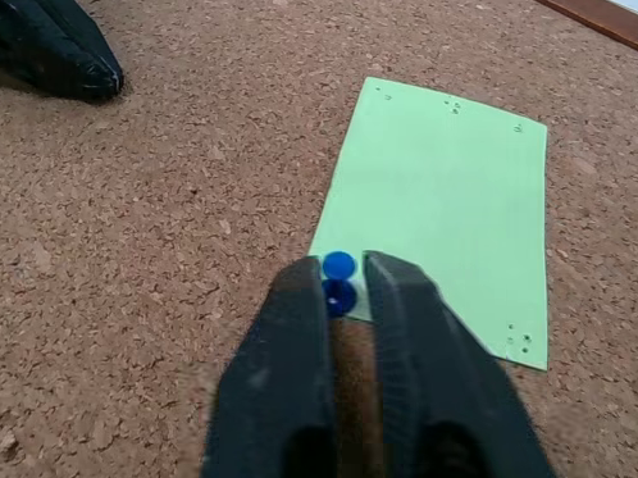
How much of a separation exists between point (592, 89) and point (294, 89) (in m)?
0.09

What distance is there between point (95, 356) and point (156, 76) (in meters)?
0.09

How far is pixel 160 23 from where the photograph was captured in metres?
0.17

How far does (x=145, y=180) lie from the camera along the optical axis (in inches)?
4.84

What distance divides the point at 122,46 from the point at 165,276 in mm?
97

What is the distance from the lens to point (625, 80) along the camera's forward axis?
0.511 feet

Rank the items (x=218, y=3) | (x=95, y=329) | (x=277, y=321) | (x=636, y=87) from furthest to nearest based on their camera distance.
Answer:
(x=218, y=3) > (x=636, y=87) > (x=95, y=329) > (x=277, y=321)

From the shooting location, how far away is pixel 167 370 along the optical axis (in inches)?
3.64

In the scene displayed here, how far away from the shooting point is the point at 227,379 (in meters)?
0.07

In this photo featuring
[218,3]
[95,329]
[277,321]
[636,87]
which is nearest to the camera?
[277,321]

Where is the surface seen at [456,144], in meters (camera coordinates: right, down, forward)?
(0.036, -0.025, 0.133)

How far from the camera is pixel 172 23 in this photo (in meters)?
0.17

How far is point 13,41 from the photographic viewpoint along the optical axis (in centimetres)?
12.9

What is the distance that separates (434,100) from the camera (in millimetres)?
145

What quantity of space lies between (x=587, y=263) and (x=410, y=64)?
81 mm

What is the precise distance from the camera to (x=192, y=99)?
14.4cm

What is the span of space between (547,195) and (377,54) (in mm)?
71

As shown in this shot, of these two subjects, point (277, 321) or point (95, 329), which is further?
point (95, 329)

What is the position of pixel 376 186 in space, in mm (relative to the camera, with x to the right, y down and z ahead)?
(14, -13, 123)

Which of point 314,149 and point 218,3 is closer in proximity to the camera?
point 314,149

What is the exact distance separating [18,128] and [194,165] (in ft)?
0.18

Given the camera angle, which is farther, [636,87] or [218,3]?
[218,3]

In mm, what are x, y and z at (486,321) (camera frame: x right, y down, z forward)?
(33, 16, 101)
